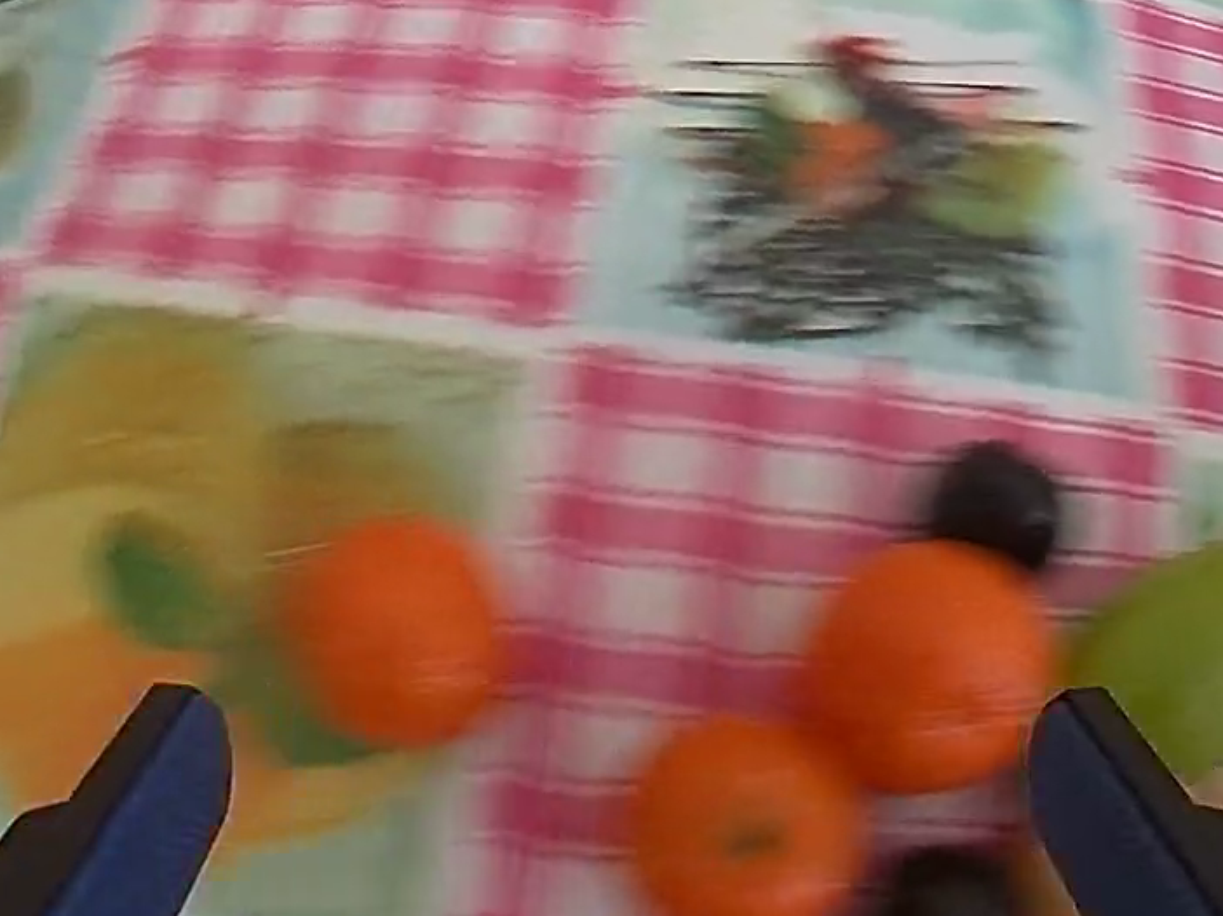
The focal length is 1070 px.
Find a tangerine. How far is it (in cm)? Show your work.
Position in the image: (932, 652)
Edge pixels: (867, 788), (988, 552)
Size in the image = √((988 − 867)² + (788 − 552)²) = 265 px
True size ≈ 4.0 cm
Depth = focal length × true size ÷ size in the image = 1070 × 4.0 ÷ 265 = 16.2 cm
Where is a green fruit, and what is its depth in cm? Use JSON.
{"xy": [1202, 643], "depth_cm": 15.0}
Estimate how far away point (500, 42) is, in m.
0.236
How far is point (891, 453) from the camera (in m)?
0.197
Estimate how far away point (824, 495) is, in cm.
19.4
